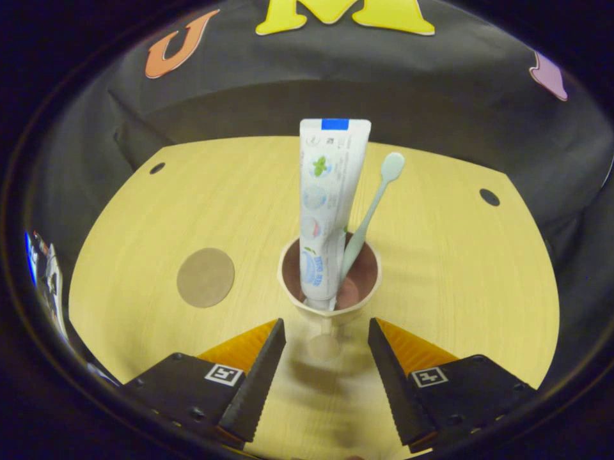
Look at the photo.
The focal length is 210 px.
**Estimate the camera's range to the pale wooden desktop at (x=464, y=268). Answer in a sentence.**
Relative to the camera, the pale wooden desktop at (x=464, y=268) sits at a depth of 21.3 cm.

**distance camera the cup at (x=355, y=292)
Answer in a sentence.**
The camera sees the cup at (x=355, y=292) at a depth of 20.5 cm.

**In this photo, does the coaster at (x=204, y=277) lie less than 10 cm from the point the shot was taken from?**
no

**How far does the point at (x=454, y=230) lie from the point of view of this shot? Answer in a sentence.**
From the lens, the point at (x=454, y=230) is about 25.3 cm away.

**Camera distance of the point at (x=455, y=185)? Answer in a sentence.**
The camera is separated from the point at (x=455, y=185) by 31.8 cm.

**How far is the cup at (x=355, y=292) away from the coaster at (x=204, y=277)? Answer in a sentence.**
The distance of the cup at (x=355, y=292) from the coaster at (x=204, y=277) is about 18.6 cm.

**is the point at (x=488, y=182) nearer to camera compared to the point at (x=263, y=330)**
no

**Between the point at (x=454, y=230) and the pale wooden desktop at (x=464, y=268), how far is it? Answer in a sentence.**
The distance from the pale wooden desktop at (x=464, y=268) to the point at (x=454, y=230) is 7.3 cm.

